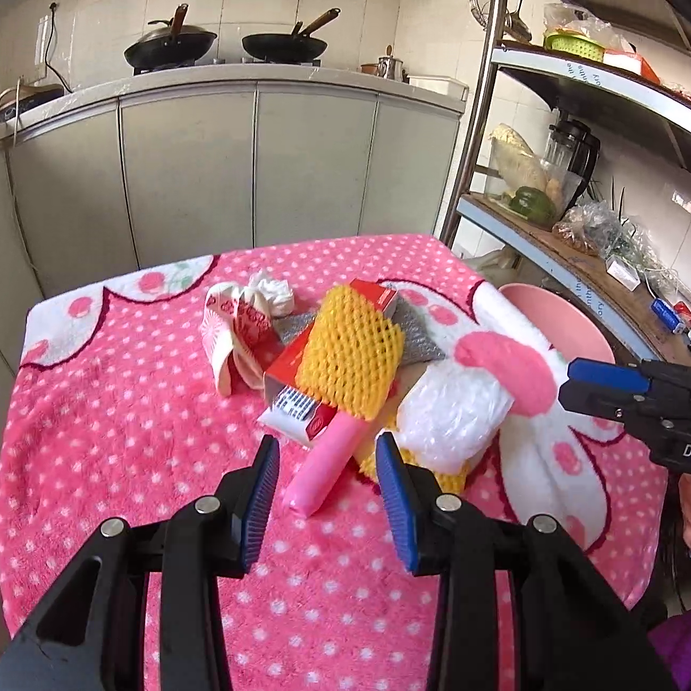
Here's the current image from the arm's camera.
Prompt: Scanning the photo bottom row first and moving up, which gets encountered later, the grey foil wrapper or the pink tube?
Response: the grey foil wrapper

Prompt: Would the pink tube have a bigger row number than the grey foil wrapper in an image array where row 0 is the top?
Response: yes

